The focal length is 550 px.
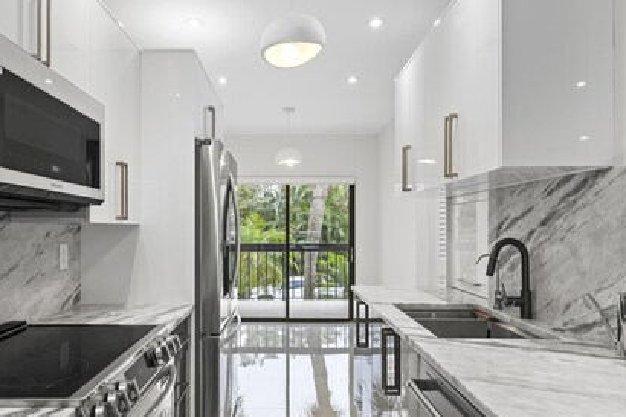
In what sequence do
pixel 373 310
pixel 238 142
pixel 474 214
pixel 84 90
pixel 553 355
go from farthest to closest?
1. pixel 238 142
2. pixel 474 214
3. pixel 373 310
4. pixel 84 90
5. pixel 553 355

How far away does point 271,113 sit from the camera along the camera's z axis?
635 cm

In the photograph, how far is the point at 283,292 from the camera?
767cm

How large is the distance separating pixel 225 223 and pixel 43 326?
1137 mm

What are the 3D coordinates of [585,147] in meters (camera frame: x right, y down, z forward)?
(0.87, -0.19, 1.82)

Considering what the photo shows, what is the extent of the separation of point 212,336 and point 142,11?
6.92 ft

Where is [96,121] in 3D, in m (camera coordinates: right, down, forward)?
(-0.83, -0.33, 2.06)

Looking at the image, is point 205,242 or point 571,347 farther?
point 205,242

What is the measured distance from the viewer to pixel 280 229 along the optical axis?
7660mm

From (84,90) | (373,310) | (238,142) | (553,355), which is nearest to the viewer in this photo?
(553,355)

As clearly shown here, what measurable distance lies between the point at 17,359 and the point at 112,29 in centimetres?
149

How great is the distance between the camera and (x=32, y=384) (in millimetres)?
1302

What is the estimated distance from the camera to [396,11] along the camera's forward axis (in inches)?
141

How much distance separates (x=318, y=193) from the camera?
7.72 meters

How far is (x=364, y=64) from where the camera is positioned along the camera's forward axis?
4.61 meters

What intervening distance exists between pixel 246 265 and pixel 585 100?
6.21 m

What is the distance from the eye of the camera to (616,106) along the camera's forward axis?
5.97 ft

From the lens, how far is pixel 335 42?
4086mm

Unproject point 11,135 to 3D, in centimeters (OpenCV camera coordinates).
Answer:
(-78, -19, 138)

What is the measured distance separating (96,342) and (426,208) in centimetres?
359

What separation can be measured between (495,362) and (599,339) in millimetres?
551

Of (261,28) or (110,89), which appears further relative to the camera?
(261,28)

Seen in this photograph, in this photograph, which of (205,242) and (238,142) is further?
(238,142)
